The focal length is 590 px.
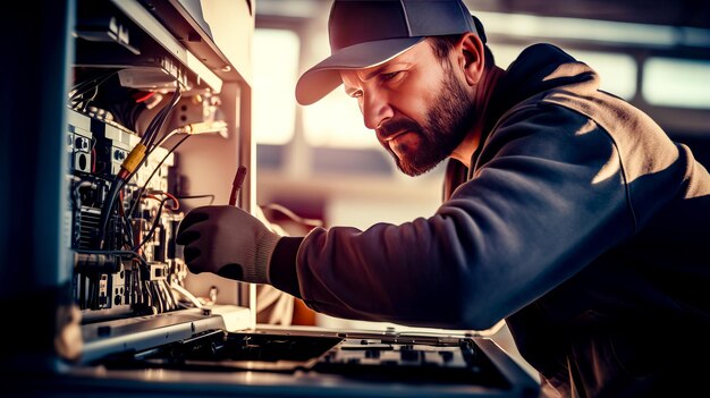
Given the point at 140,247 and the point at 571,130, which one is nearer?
the point at 571,130

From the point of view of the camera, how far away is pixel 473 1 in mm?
3672

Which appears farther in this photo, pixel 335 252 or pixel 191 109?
pixel 191 109

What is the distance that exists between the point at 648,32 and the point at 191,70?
371cm

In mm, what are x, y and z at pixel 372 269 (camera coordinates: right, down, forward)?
(21, 85, 717)

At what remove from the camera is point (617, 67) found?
12.7 feet

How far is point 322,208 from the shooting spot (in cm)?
391

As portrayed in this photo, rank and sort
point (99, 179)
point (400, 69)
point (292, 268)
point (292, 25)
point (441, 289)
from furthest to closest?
1. point (292, 25)
2. point (400, 69)
3. point (99, 179)
4. point (292, 268)
5. point (441, 289)

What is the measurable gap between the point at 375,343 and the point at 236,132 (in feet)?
2.05

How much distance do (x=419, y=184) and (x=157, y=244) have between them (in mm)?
2840

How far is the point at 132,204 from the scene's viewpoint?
42.6 inches

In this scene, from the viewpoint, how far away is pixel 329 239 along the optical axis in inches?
30.5

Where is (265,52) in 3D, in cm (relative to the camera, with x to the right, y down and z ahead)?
(-52, -86, 349)

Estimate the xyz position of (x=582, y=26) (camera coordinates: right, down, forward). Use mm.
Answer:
(1493, -1132, 3887)

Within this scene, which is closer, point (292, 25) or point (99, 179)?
point (99, 179)

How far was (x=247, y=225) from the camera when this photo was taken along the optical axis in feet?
2.84

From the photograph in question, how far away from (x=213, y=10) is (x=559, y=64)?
0.63 metres

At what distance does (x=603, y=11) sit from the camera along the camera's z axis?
388cm

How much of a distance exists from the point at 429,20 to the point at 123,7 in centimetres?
61

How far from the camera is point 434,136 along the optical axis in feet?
4.06

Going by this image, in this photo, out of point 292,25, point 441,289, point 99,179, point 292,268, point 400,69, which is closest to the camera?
point 441,289

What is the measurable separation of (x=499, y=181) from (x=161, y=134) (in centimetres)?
84

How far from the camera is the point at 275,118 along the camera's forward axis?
3.68 metres
